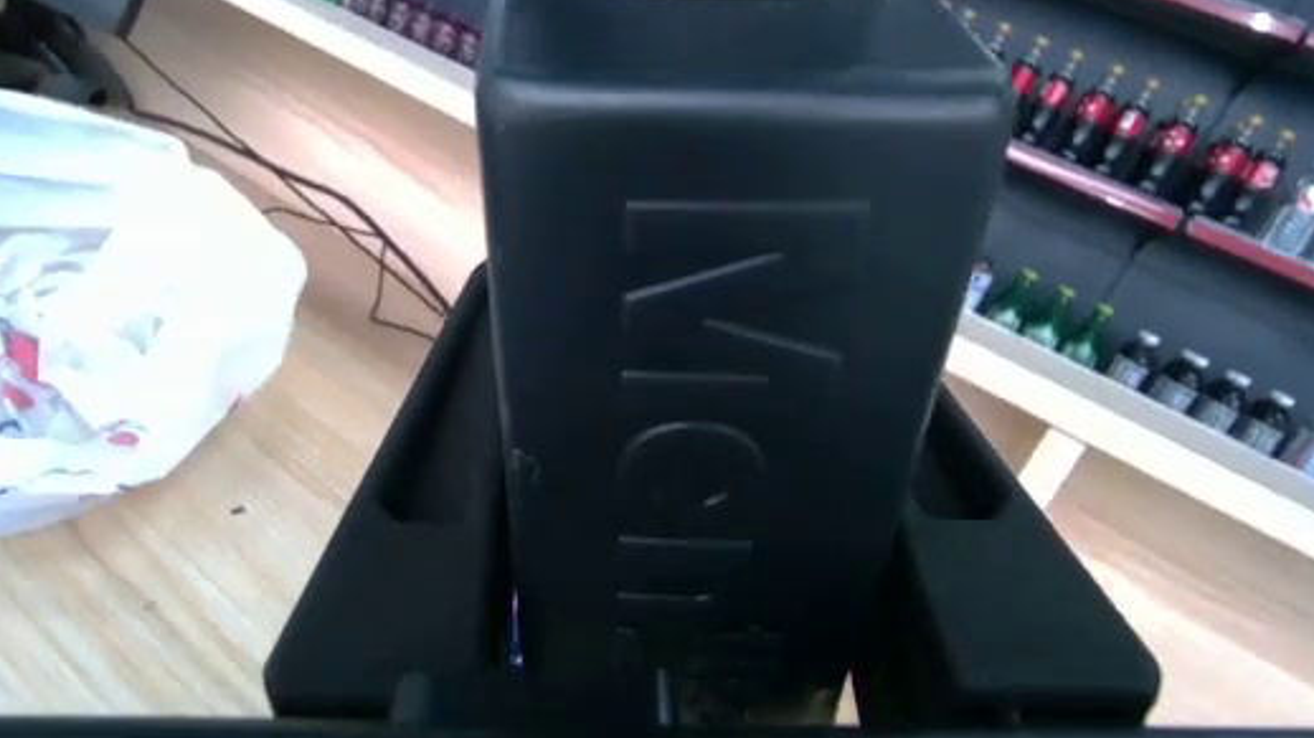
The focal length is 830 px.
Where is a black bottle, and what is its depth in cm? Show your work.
Pixel: (721, 310)
Edges: (490, 273), (967, 273)
Size in the image = 967 - 490 = 477 px
Actual size ≈ 3.5 cm
Distance from the camera = focal length × actual size / size in the image = 830 × 3.5 / 477 = 6.1 cm
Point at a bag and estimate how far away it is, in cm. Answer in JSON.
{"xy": [52, 280], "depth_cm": 44.9}
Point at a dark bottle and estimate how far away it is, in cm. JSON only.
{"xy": [1094, 112], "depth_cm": 173.1}
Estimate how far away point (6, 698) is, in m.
0.253
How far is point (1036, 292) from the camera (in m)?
1.754
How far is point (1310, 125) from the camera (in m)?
1.656
